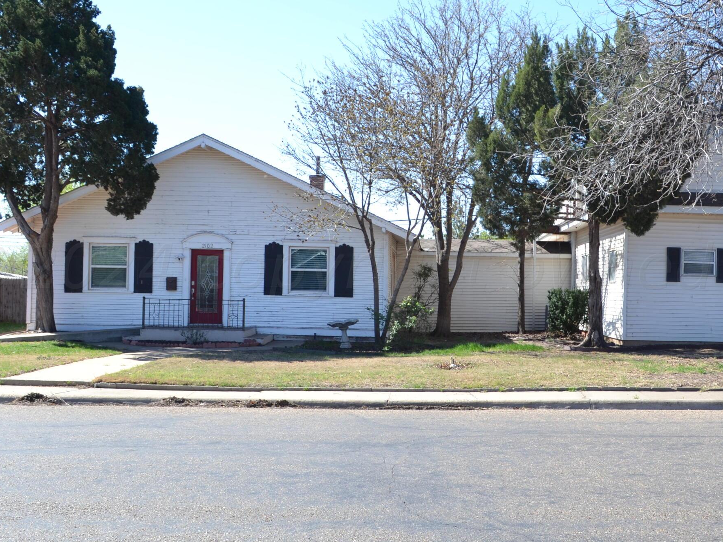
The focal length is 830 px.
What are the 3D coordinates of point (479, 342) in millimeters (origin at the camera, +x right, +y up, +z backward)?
(3048, -1852, -21100)

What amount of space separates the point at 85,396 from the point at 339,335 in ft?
32.8

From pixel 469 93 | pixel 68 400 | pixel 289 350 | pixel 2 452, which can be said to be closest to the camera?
pixel 2 452

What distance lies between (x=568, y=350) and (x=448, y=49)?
31.6 ft

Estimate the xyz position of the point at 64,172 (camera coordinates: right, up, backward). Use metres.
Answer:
(-7.22, 2.43, -21.34)

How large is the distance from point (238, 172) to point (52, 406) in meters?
11.3

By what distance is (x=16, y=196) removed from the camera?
21511 millimetres

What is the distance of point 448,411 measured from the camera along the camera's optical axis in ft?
37.5

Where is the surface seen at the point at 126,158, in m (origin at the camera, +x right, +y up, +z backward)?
(-5.59, 2.72, -20.75)

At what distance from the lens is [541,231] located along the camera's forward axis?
66.2 feet

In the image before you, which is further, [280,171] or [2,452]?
[280,171]

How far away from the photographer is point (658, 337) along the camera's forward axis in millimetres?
20003

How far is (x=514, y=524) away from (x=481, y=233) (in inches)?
1345

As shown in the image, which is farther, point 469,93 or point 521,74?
point 469,93

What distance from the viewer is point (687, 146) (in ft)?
50.2

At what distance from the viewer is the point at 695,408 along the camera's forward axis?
37.5ft

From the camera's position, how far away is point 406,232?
21666 millimetres

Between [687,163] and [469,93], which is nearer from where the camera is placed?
[687,163]

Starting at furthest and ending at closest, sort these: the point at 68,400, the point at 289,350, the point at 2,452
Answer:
the point at 289,350
the point at 68,400
the point at 2,452

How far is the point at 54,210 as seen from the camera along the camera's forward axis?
70.8 feet

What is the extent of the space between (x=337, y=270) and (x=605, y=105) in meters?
8.62

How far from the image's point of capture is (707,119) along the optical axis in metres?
14.5

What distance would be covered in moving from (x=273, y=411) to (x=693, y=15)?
385 inches
